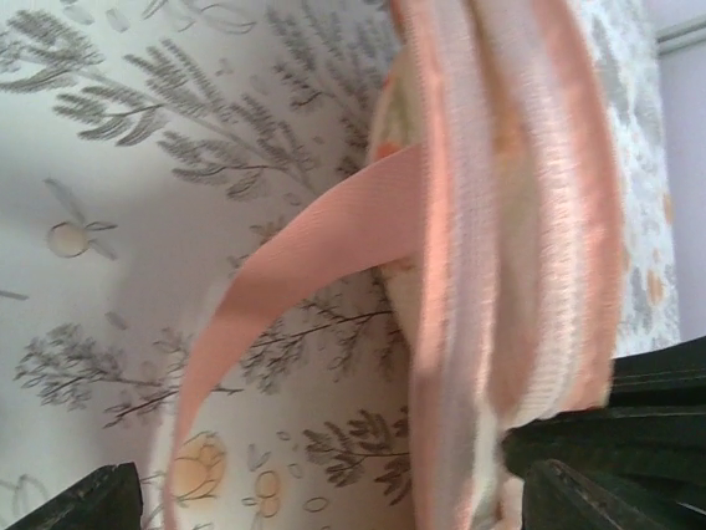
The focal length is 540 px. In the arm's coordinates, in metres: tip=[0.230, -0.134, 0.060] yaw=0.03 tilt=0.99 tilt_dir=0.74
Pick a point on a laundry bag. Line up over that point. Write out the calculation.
Laundry bag: pixel (60, 152)
Where the gripper would land: (159, 460)
Error right in the image ≈ -0.028 m
Error up in the image ≈ 0.071 m
Image right, in the arm's axes = (cos(yaw), sin(yaw)) = (cos(0.03), sin(0.03)) = (1.000, 0.030)
Image up, in the arm's axes = (-sin(yaw), cos(yaw)) = (-0.030, 1.000)
Move = error right × image right + error up × image up = -0.028 × (1.000, 0.030) + 0.071 × (-0.030, 1.000) = (-0.030, 0.070) m
Target = tip + move = (0.230, -0.134) + (-0.030, 0.070) = (0.200, -0.064) m
Length of the move = √((-0.030)² + 0.070²) = 0.076 m
Lined up already (within 0.02 m)? 0.076 ≥ 0.02, so no
